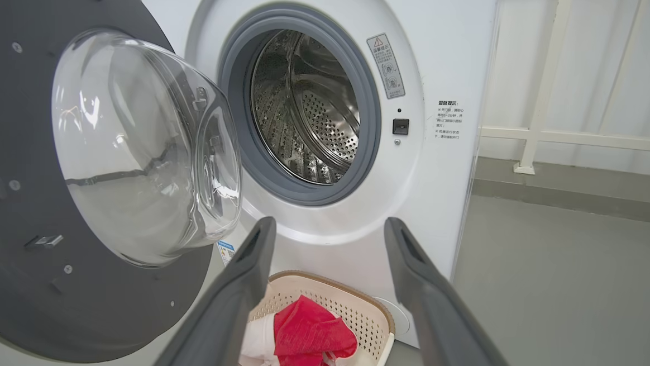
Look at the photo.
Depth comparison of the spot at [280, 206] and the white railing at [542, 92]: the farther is the white railing at [542, 92].
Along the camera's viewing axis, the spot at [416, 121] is 14 inches out.
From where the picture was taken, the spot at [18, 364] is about 21 inches away.
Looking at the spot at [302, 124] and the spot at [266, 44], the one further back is the spot at [302, 124].
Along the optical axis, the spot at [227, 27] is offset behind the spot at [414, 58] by 4 inches.
